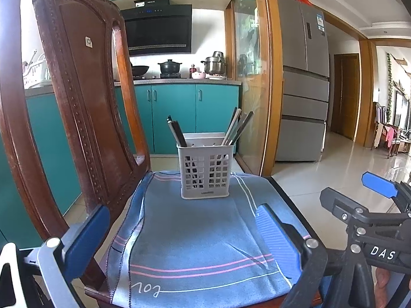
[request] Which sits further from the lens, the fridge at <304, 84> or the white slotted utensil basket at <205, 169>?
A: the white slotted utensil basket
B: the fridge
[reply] B
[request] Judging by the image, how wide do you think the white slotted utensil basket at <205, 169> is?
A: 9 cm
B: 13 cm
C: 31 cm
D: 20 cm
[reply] B
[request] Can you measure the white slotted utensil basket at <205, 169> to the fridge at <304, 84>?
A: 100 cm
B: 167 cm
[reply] B
